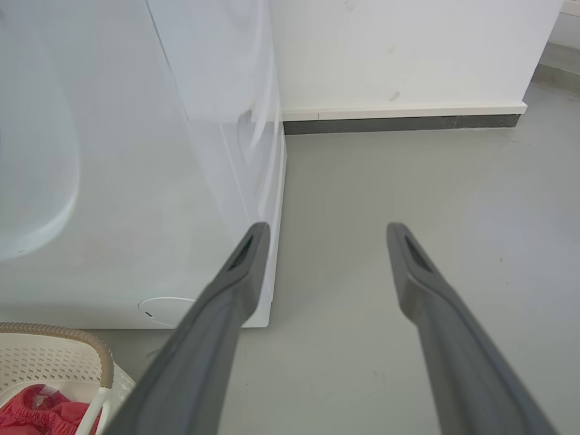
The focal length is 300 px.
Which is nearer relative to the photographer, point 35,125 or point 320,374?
point 35,125

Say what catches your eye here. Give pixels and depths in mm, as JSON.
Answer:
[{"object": "washing machine", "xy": [119, 182], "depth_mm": 260}]

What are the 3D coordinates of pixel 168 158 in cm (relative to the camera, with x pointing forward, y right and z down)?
(24.0, -9.3, -4.6)

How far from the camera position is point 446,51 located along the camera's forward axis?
2.297 ft

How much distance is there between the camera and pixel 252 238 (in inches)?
4.13

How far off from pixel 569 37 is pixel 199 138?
1.625 meters

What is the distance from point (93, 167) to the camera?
0.249 meters

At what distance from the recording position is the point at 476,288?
0.511 metres

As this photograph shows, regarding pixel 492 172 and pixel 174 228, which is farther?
pixel 492 172

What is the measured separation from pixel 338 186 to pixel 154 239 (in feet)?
1.641

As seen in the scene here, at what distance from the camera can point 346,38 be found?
2.325 ft

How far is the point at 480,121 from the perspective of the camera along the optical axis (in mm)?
818

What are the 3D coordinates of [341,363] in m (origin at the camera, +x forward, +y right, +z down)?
(0.463, 0.081, 0.229)

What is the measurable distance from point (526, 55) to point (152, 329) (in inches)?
41.22

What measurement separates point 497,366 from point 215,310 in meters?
0.066

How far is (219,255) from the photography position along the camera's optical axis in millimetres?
340

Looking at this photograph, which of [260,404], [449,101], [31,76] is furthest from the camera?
[449,101]

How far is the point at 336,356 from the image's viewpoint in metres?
0.471
